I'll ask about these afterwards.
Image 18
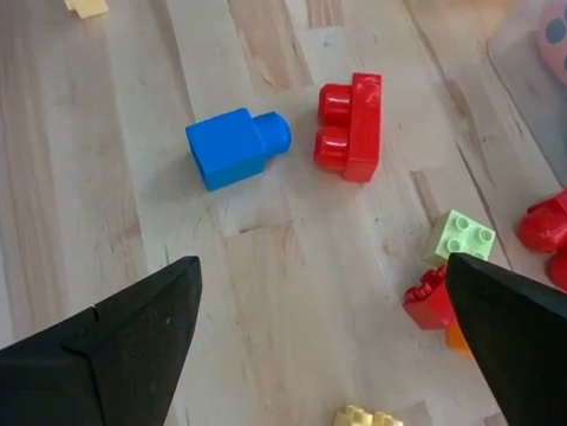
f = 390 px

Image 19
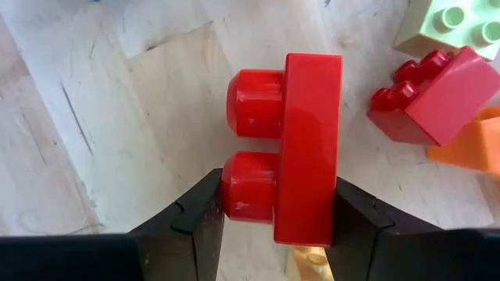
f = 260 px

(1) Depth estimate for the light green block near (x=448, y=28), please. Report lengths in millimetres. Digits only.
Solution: 95
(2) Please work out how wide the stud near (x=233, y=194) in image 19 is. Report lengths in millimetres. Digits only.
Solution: 19
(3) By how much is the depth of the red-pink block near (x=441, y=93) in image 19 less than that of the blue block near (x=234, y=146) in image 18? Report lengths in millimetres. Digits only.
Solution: 131
